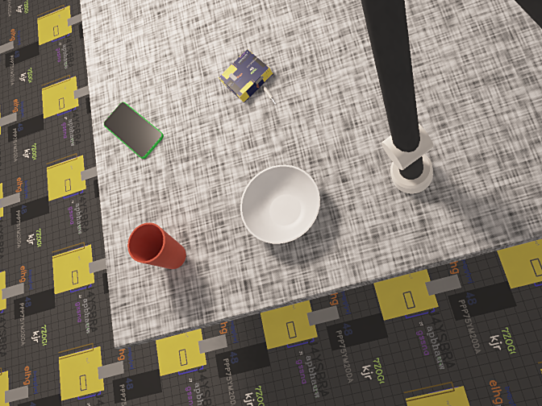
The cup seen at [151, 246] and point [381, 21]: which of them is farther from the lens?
cup seen at [151, 246]
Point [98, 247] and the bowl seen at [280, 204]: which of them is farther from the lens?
point [98, 247]
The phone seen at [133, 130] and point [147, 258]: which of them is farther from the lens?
phone seen at [133, 130]
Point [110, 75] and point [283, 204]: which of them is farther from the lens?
point [110, 75]
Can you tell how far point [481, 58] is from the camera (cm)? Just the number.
105.1
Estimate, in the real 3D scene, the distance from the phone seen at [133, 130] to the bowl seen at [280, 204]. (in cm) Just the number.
37.9
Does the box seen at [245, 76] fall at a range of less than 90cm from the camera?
No
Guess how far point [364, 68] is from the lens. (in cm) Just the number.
111.5
